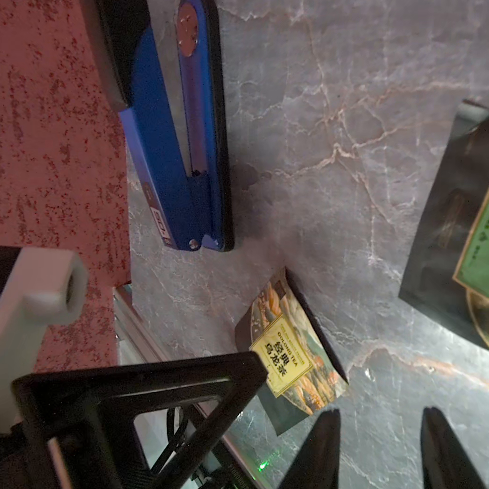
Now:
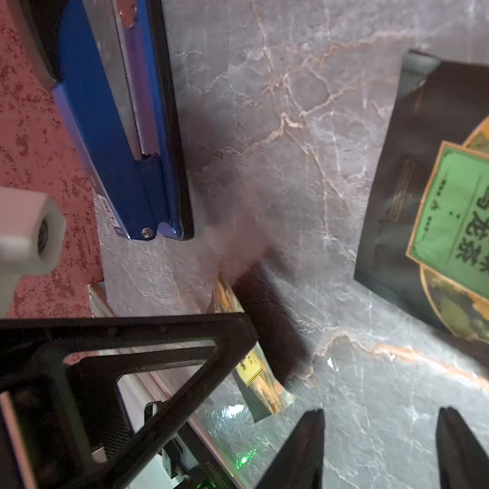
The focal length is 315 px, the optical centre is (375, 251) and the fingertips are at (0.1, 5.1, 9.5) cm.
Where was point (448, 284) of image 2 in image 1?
out of view
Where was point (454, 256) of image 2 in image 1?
out of view
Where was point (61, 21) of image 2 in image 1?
[135, 55]
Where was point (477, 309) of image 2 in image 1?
out of view
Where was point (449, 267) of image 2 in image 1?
out of view
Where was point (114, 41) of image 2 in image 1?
[174, 68]
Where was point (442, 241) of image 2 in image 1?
out of view
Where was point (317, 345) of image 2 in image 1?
[354, 356]
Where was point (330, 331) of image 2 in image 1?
[369, 343]
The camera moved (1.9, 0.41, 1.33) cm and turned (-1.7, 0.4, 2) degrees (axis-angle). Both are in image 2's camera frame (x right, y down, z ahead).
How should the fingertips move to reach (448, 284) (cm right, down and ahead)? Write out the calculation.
Same point in image 1: out of view, so can't triangulate
Depth by eye ~ 10.3 cm
Right of the camera = (x - centre x) * depth / focal length = (448 - 375) * 10.3 / 315 = 2.4 cm
Down from the camera = (y - centre y) * depth / focal length = (284 - 251) * 10.3 / 315 = 1.1 cm
Offset = (right, down, depth) - fingertips = (2.4, 1.1, 10.3) - (0.1, 5.1, 9.5) = (2.3, -4.0, 0.8) cm
Would the fingertips close on that exact spot? no
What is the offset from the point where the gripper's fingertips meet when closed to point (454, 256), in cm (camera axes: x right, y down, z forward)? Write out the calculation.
Same point in image 1: out of view, so can't triangulate
Depth by eye ~ 10.0 cm
Right of the camera = (x - centre x) * depth / focal length = (454 - 375) * 10.0 / 315 = 2.5 cm
Down from the camera = (y - centre y) * depth / focal length = (256 - 251) * 10.0 / 315 = 0.2 cm
Offset = (right, down, depth) - fingertips = (2.5, 0.2, 10.0) - (0.1, 5.1, 9.5) = (2.4, -4.9, 0.5) cm
Would the fingertips close on that exact spot? no
